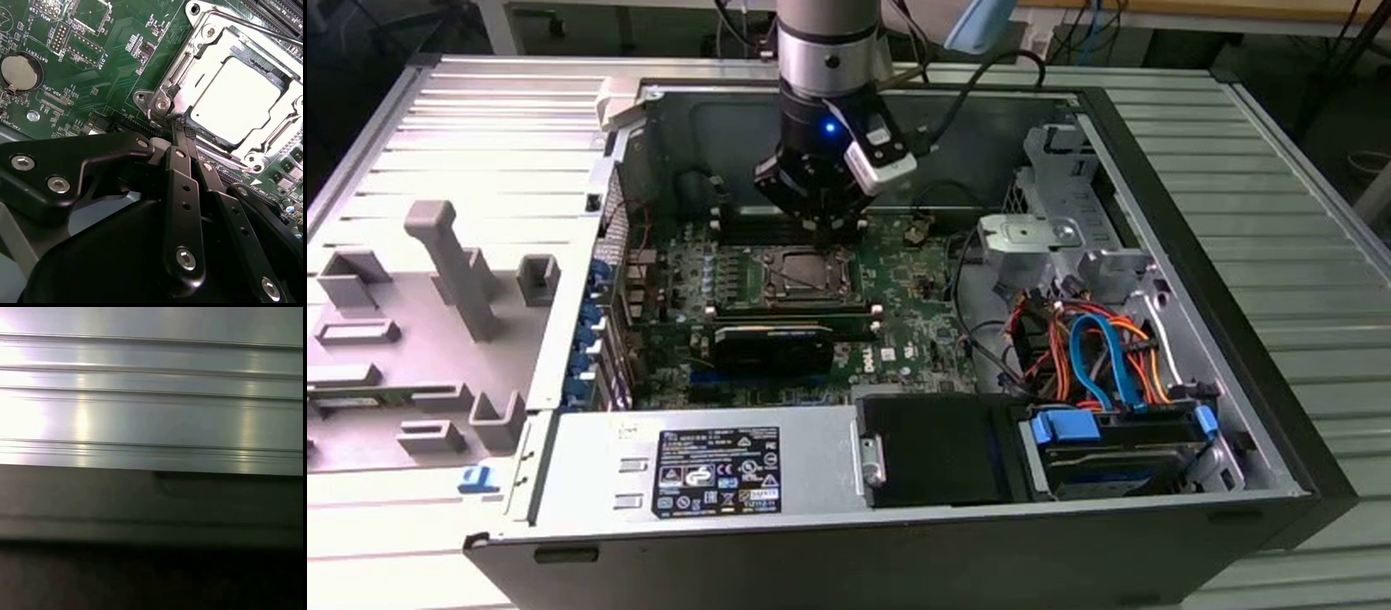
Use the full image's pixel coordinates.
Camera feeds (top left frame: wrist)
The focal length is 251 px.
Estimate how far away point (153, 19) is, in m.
0.13
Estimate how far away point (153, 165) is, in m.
0.11
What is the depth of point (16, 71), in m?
0.14
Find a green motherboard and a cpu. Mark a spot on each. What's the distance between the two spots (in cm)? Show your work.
Green motherboard: pixel (116, 38), depth ≈ 13.6 cm
Cpu: pixel (233, 100), depth ≈ 14.4 cm
Difference across the image ≈ 7.4 cm
Depth difference = 14.4 - 13.6 = 0.8 cm
Total distance = √(difference across the image² + depth difference²) = √(7.4² + 0.8²) = 7.4 cm
